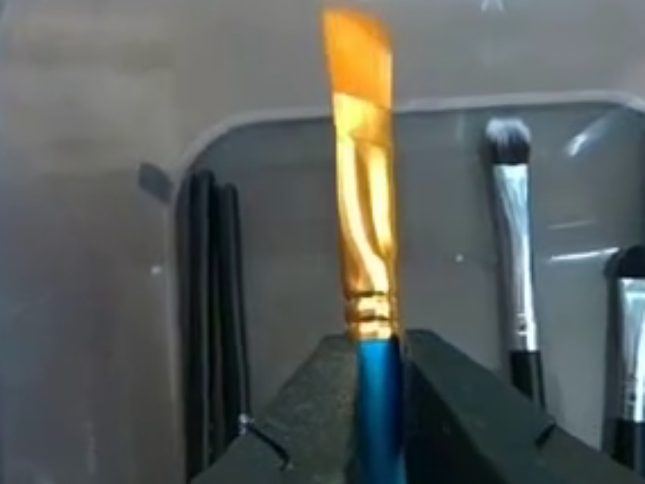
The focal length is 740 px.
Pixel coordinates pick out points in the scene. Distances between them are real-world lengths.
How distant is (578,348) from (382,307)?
78 millimetres

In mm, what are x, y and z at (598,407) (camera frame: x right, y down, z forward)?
(60, 36, 162)

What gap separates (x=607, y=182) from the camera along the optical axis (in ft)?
0.554

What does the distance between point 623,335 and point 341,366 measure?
0.309ft

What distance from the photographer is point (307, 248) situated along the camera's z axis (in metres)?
0.166

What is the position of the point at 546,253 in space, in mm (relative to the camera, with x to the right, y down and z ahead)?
(50, 2, 167)

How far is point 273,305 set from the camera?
16.4 centimetres

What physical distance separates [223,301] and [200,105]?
0.149 ft

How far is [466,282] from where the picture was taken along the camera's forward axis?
165 millimetres

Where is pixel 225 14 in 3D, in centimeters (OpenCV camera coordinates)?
(-2.3, -5.4, 17.2)

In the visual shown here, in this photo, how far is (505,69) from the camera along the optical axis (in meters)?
0.172

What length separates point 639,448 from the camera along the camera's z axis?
6.17 inches

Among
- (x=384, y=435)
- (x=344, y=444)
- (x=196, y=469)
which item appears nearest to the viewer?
(x=344, y=444)

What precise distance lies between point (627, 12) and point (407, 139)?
0.201 feet

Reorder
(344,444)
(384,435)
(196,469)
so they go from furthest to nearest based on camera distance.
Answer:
(196,469), (384,435), (344,444)

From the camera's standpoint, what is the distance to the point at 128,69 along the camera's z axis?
0.560 ft

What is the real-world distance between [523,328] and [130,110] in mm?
102

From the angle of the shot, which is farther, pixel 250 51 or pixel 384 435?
pixel 250 51

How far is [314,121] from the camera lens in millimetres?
169

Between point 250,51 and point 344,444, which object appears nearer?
point 344,444

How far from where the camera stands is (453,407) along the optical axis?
0.260 feet

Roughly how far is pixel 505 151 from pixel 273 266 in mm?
59

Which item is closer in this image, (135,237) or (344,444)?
(344,444)
